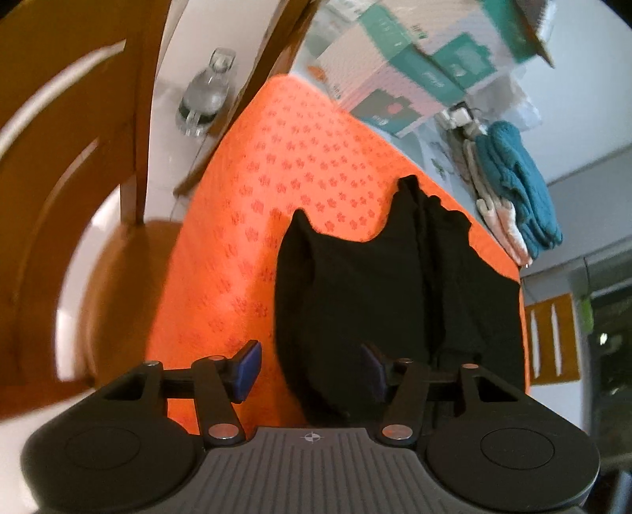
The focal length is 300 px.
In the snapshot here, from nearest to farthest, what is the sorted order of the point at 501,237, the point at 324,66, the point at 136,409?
the point at 136,409, the point at 324,66, the point at 501,237

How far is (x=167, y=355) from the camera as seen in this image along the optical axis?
21.0 centimetres

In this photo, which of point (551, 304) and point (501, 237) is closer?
point (501, 237)

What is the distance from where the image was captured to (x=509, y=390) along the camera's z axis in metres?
0.069

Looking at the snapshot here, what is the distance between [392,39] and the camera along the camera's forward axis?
11.01 inches

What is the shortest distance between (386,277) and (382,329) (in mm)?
58

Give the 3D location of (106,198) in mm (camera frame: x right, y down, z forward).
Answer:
(-291, -111, 339)

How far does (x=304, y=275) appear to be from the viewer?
0.754 ft

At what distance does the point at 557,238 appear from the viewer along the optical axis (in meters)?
0.574

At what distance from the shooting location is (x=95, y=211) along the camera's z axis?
326mm

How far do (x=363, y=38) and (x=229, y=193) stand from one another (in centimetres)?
31.5

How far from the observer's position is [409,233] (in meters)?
0.356

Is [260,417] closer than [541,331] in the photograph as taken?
Yes

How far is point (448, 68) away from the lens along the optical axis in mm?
298

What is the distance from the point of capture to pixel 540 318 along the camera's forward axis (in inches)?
43.28

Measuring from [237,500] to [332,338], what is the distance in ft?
0.670

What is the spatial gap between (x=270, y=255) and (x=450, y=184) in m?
0.494

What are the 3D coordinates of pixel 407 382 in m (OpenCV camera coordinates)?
(0.031, 0.034, 0.087)

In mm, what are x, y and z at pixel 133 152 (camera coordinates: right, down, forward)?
(-248, -173, 334)

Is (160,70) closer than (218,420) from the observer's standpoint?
No

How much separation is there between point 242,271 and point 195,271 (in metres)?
0.040

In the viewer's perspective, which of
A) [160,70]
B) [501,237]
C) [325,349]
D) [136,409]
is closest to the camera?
[136,409]

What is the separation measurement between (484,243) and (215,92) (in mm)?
1048
